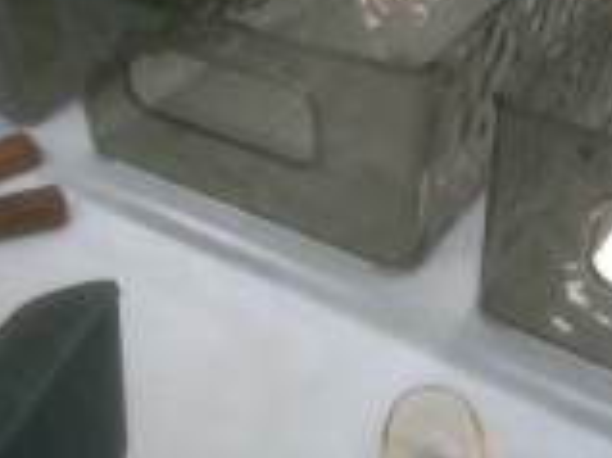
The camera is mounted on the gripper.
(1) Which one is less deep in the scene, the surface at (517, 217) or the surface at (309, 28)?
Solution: surface at (517, 217)
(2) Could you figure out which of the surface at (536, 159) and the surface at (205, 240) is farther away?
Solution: surface at (205, 240)
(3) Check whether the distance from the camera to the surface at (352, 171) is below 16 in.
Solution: yes
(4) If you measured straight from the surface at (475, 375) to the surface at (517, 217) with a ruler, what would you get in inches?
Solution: 1.9
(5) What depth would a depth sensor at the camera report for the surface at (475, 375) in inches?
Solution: 9.7
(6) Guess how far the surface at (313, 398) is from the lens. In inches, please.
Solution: 9.6
